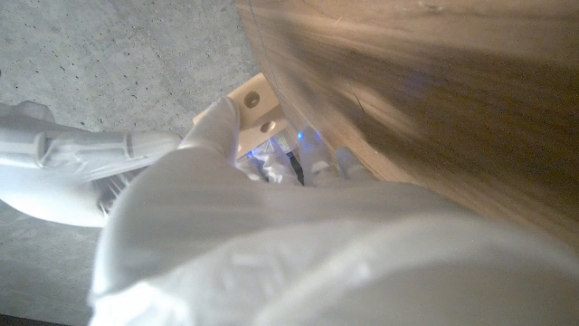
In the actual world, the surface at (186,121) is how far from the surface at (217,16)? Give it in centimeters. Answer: About 33.8 centimeters apart.
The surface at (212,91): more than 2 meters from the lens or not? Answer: nope
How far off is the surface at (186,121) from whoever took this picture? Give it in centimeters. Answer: The surface at (186,121) sits about 74.9 centimeters away.
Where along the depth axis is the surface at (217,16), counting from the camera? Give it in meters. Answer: Depth: 0.606 meters.
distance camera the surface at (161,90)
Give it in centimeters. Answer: Looks like 66.4 centimeters.
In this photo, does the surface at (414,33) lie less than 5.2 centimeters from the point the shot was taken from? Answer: nope
